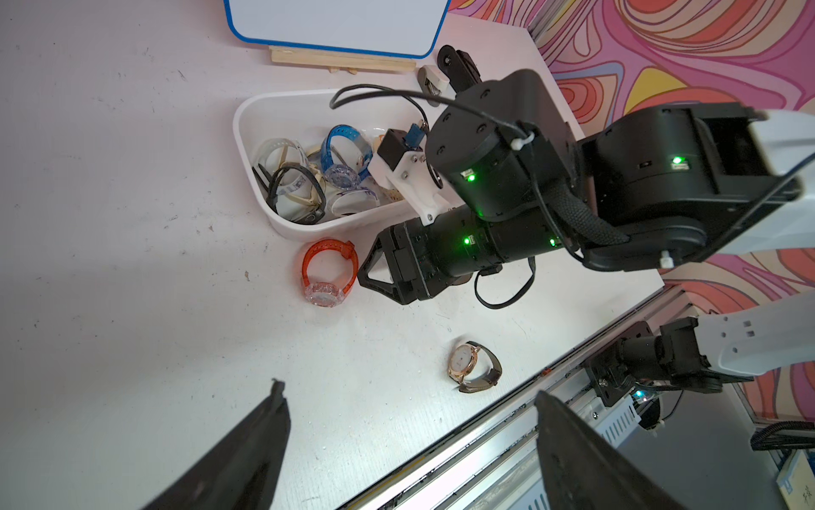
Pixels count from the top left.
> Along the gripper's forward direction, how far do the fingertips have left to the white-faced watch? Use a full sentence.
Ignoring sideways offset, the white-faced watch is ahead of the fingertips along the gripper's axis by 19.9 centimetres.
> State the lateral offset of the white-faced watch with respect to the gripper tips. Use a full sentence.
In the left-right direction, the white-faced watch is displaced from the claw by 7.0 centimetres right.
